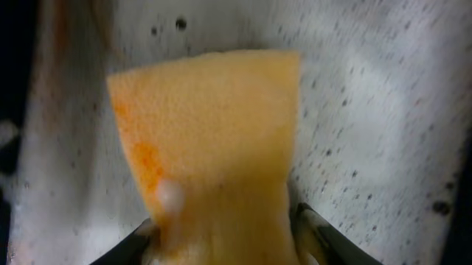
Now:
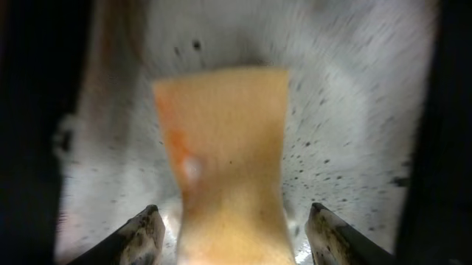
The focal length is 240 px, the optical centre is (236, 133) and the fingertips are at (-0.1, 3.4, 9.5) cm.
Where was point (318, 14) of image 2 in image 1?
out of view
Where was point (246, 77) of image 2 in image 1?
[240, 61]
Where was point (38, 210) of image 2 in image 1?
out of view
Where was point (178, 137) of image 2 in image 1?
[148, 153]
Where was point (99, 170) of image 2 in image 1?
[57, 193]
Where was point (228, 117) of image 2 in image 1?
[215, 122]
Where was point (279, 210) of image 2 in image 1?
[286, 249]
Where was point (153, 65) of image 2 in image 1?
[123, 51]
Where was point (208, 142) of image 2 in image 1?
[190, 158]
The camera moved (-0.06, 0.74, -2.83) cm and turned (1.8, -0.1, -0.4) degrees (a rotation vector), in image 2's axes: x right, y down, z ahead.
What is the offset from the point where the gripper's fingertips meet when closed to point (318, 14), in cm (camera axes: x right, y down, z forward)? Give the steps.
In image 1: out of view, so can't triangulate
Estimated depth ≈ 12.2 cm
Right of the camera = (x − centre x) × depth ÷ focal length = (318 − 236) × 12.2 ÷ 240 = 4.2 cm
Down from the camera = (y − centre y) × depth ÷ focal length = (14 − 133) × 12.2 ÷ 240 = -6.0 cm
Offset = (right, down, depth) − fingertips = (4.2, -6.0, 12.2) − (-0.1, 3.4, 9.5) = (4.3, -9.4, 2.7) cm
Would the fingertips close on that exact spot? no
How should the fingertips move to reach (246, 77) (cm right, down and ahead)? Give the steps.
In image 1: (240, 61)
Lens distortion: small
Without the rotation = (240, 61) rotated by (-1.8, 0.1, 0.4) degrees = (241, 69)
Disparity in y = 69 − 77 = -8 px, too small to triangulate
Estimated depth ≈ 9.8 cm
Right of the camera = (x − centre x) × depth ÷ focal length = (246 − 236) × 9.8 ÷ 240 = 0.4 cm
Down from the camera = (y − centre y) × depth ÷ focal length = (77 − 133) × 9.8 ÷ 240 = -2.3 cm
Offset = (right, down, depth) − fingertips = (0.4, -2.3, 9.8) − (-0.1, 3.4, 9.5) = (0.5, -5.7, 0.3) cm
Would the fingertips close on that exact spot? no
